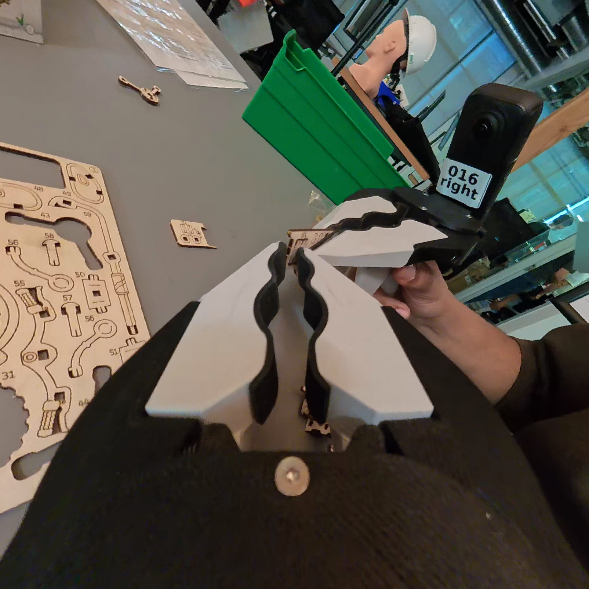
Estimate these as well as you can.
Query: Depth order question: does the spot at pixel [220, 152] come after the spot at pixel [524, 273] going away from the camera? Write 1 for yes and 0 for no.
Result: 0
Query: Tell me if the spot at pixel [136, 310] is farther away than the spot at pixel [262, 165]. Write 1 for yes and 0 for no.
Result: 0
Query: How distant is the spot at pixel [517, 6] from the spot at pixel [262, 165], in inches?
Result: 245.7 inches
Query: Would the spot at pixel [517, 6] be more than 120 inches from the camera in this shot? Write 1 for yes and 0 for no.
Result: 1
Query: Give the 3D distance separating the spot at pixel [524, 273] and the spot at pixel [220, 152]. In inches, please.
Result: 158.4 inches
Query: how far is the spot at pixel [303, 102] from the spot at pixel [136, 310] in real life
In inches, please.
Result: 13.3 inches
